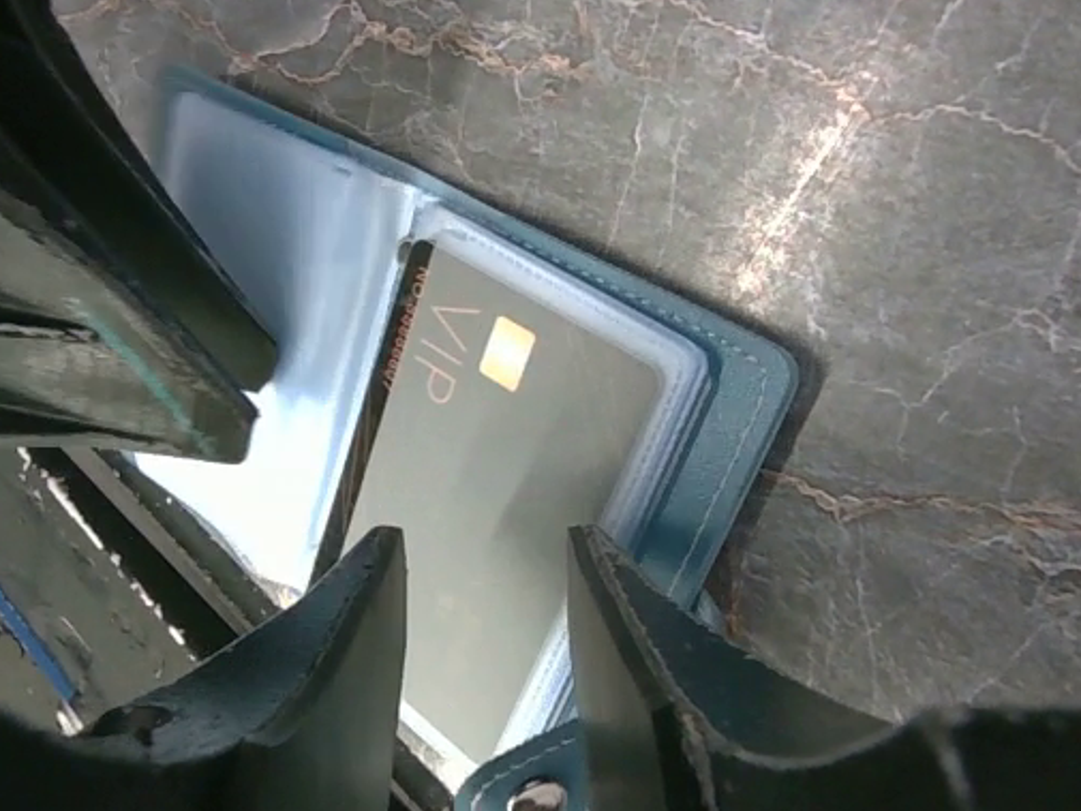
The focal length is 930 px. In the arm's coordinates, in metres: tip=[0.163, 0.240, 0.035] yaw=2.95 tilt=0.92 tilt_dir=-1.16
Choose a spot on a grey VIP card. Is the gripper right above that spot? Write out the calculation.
Grey VIP card: at (521, 401)
Going straight down, the gripper lands at: (538, 524)
Gap right in the picture ≈ -0.003 m
Gap up in the picture ≈ 0.022 m
Picture right, in the arm's axes = (cos(yaw), sin(yaw)) = (cos(2.95), sin(2.95)) = (-0.982, 0.190)
Picture up, in the arm's axes = (-sin(yaw), cos(yaw)) = (-0.190, -0.982)
Move = gap right · picture right + gap up · picture up = -0.003 · (-0.982, 0.190) + 0.022 · (-0.190, -0.982) = (-0.001, -0.022) m
Target = tip + move = (0.163, 0.240) + (-0.001, -0.022) = (0.162, 0.218) m
Length of the move = √((-0.001)² + (-0.022)²) = 0.022 m
Lined up (within 0.02 m)? 0.022 ≥ 0.02, so no
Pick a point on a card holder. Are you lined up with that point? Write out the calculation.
Card holder: at (313, 210)
Going straight down, the gripper lands at: (538, 524)
Gap right in the picture ≈ -0.058 m
Gap up in the picture ≈ 0.056 m
Picture right, in the arm's axes = (cos(yaw), sin(yaw)) = (cos(2.95), sin(2.95)) = (-0.982, 0.190)
Picture up, in the arm's axes = (-sin(yaw), cos(yaw)) = (-0.190, -0.982)
Move = gap right · picture right + gap up · picture up = -0.058 · (-0.982, 0.190) + 0.056 · (-0.190, -0.982) = (0.046, -0.066) m
Target = tip + move = (0.163, 0.240) + (0.046, -0.066) = (0.209, 0.174) m
Length of the move = √(0.046² + (-0.066)²) = 0.080 m
Lined up (within 0.02 m)? 0.080 ≥ 0.02, so no
